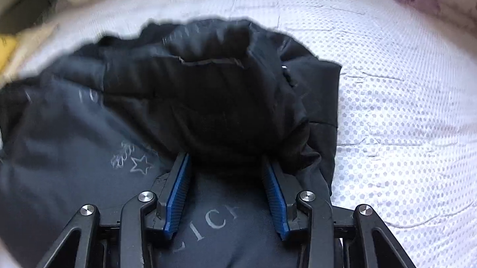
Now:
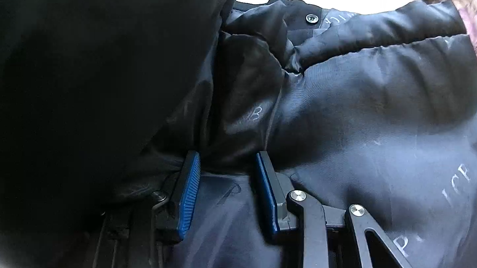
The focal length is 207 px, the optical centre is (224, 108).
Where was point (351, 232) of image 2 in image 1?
on the gripper
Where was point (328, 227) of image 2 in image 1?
on the gripper
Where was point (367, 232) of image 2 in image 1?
on the gripper
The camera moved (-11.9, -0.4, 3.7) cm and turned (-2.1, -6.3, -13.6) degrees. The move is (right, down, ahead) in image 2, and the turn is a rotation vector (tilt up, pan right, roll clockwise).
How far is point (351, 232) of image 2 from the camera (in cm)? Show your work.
Same point in image 1: it moves with the camera, so can't triangulate
Estimated depth ≈ 5.3 cm
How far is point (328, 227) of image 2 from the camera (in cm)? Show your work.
Same point in image 1: it moves with the camera, so can't triangulate
Estimated depth ≈ 5.9 cm
